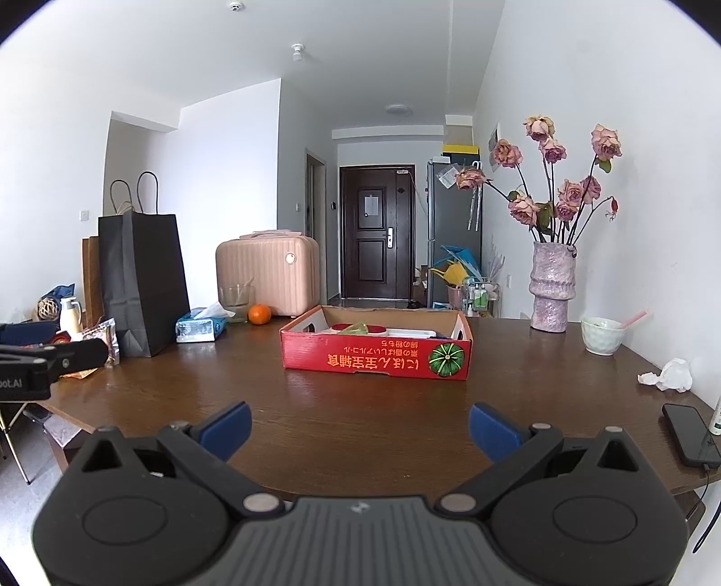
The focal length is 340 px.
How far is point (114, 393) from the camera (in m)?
0.461
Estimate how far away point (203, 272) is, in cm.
332.8
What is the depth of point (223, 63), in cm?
217.8
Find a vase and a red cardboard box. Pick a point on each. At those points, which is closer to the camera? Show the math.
Vase: at (552, 286), depth ≈ 77.9 cm
Red cardboard box: at (309, 349), depth ≈ 57.6 cm
Compare the depths: 57.6 < 77.9
Answer: red cardboard box
